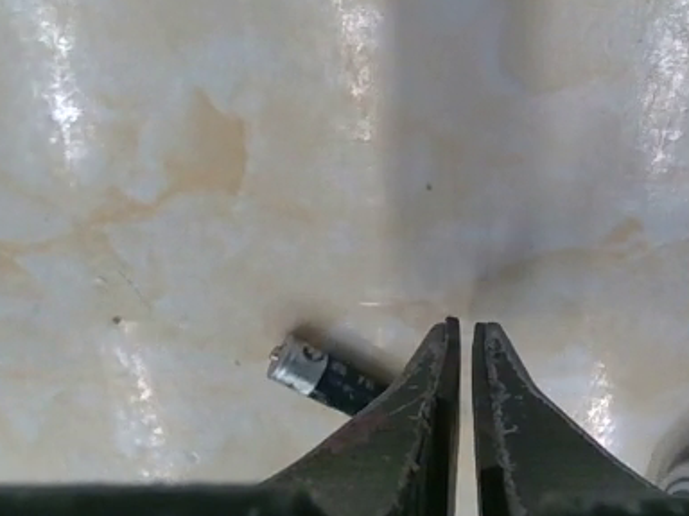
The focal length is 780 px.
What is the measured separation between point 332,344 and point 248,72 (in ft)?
0.200

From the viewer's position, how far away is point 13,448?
0.202m

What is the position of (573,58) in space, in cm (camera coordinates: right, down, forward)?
(3.8, -3.3, 12.3)

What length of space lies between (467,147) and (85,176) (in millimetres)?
71

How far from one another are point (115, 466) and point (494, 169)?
0.122 meters

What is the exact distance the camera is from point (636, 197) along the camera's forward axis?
0.136 m

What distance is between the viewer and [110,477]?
20.4cm

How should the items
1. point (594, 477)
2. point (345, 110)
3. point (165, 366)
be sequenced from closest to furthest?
point (594, 477) → point (345, 110) → point (165, 366)

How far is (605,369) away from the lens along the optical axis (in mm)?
160

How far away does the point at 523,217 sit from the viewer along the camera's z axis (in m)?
0.142

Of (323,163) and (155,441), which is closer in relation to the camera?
(323,163)

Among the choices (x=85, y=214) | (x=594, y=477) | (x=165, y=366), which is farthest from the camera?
(x=165, y=366)

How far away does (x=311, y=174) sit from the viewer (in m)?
0.145

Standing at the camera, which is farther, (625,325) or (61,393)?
(61,393)

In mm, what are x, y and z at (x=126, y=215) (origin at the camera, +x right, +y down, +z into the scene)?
(-40, -8, 157)

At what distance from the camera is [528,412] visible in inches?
3.77

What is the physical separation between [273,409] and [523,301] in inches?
2.49

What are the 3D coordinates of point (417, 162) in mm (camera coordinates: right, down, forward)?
(13, -17, 140)

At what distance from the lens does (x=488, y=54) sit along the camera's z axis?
12.6 cm

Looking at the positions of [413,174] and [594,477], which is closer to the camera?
[594,477]

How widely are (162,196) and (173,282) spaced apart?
2.0 cm

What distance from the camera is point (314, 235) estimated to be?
0.153 m
